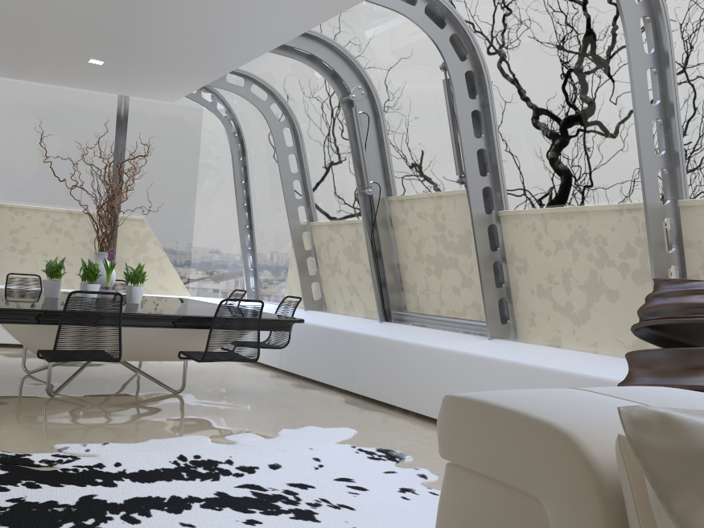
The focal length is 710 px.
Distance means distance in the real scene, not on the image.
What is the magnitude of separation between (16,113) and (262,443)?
5.99 m

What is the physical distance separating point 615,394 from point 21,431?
12.8 ft

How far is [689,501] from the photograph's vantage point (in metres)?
1.16

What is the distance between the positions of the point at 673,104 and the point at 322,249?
14.9ft

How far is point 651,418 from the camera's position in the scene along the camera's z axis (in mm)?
1222

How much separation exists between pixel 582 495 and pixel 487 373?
3.89 metres

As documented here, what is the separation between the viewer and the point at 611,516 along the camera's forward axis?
1339 mm

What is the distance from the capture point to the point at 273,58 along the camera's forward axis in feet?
23.3

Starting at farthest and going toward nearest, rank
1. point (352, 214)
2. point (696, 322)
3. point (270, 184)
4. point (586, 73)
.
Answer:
1. point (270, 184)
2. point (352, 214)
3. point (586, 73)
4. point (696, 322)

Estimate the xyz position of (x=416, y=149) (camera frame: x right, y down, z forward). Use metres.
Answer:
(0.58, -1.02, 6.36)

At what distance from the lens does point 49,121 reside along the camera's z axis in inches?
342

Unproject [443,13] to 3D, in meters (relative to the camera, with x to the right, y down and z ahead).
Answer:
(0.68, -1.85, 5.27)

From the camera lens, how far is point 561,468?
4.67 feet

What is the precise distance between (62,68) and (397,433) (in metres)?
4.65

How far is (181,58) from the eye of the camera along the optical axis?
6197 millimetres

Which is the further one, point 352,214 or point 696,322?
point 352,214

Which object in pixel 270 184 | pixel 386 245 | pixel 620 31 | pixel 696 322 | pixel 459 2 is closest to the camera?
pixel 696 322

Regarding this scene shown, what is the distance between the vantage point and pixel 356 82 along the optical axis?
6.59m

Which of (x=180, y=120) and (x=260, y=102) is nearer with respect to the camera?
(x=260, y=102)

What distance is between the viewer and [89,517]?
307cm

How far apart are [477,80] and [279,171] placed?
3.12 m

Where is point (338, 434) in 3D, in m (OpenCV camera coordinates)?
(-0.10, 1.21, 5.06)

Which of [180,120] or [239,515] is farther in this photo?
[180,120]
